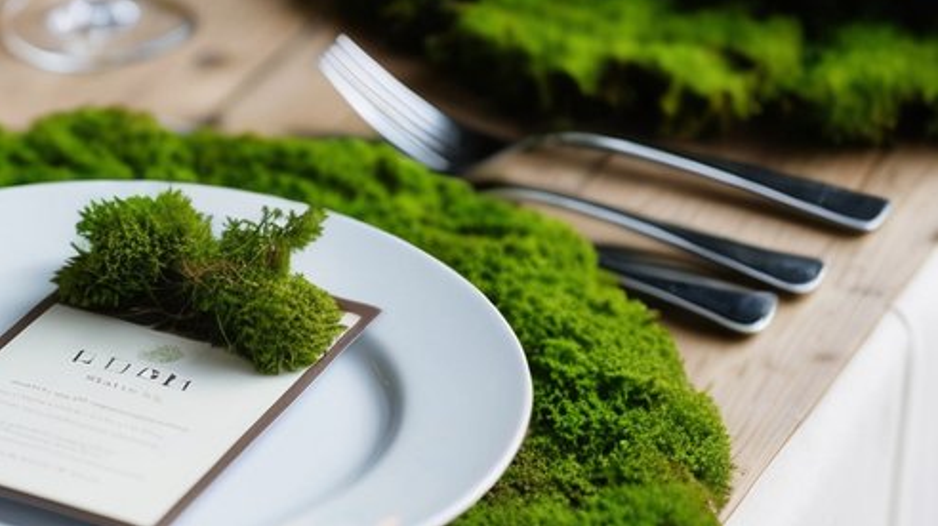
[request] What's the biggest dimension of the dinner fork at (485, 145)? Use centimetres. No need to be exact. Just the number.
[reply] 19
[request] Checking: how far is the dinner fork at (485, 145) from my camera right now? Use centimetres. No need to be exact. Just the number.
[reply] 136
